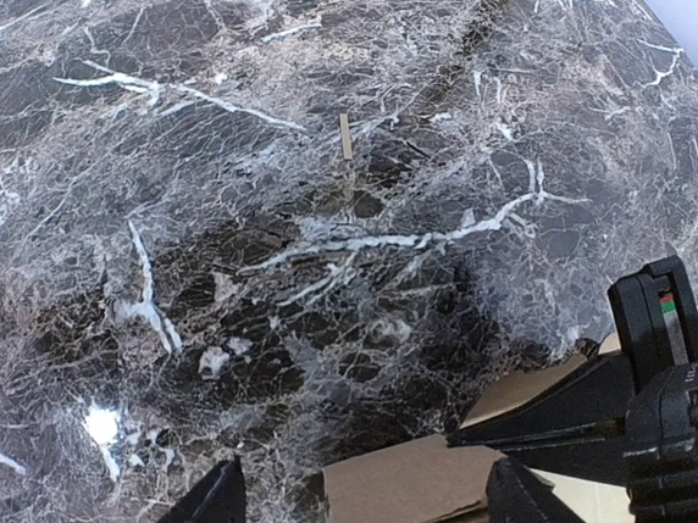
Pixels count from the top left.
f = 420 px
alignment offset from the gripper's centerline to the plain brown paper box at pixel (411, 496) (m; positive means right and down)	[+0.014, +0.035]
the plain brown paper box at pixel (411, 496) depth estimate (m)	0.124
